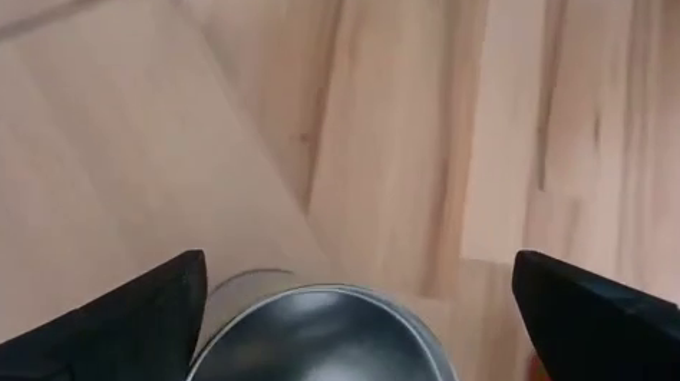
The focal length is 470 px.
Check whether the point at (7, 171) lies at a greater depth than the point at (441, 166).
No.
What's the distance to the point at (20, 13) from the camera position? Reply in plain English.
The point at (20, 13) has a depth from the camera of 0.222 metres.
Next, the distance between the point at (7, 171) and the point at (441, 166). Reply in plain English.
The point at (7, 171) and the point at (441, 166) are 0.215 metres apart.
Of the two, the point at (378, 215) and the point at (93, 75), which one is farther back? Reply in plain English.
Seen from the camera, of the point at (378, 215) and the point at (93, 75) the further one is the point at (378, 215).
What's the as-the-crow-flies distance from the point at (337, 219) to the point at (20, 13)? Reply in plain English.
A straight line from the point at (337, 219) to the point at (20, 13) would be 0.191 metres long.
